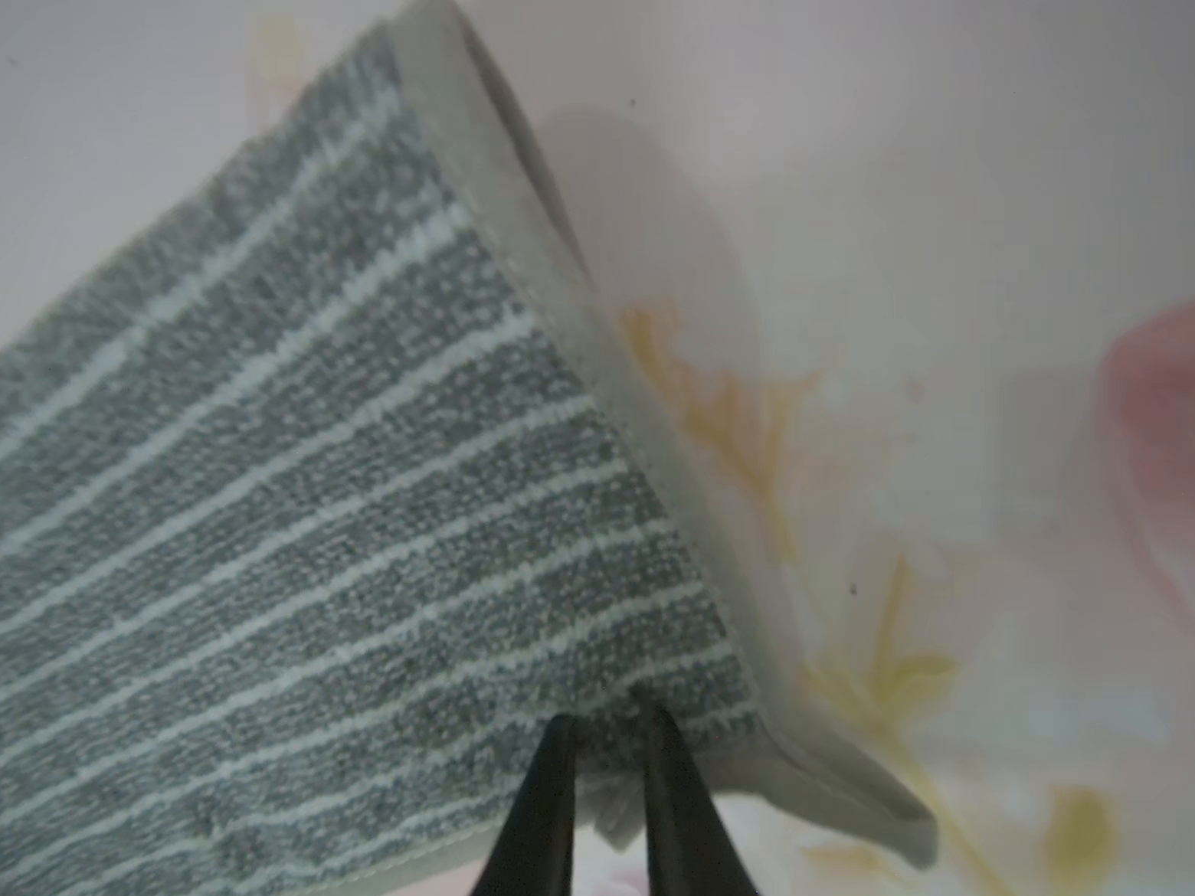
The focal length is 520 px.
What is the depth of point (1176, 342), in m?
0.080
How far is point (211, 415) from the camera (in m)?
0.085
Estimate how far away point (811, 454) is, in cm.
9.1
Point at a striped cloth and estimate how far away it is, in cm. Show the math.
Position in the image: (277, 537)
Edge pixels: (40, 320), (363, 871)
Size in pixels = sqrt((363 - 40)**2 + (871 - 320)**2) = 639 px
Physical size ~ 12.0 cm
Distance from the camera = focal length * physical size / size in pixels = 520 * 12.0 / 639 = 9.8 cm
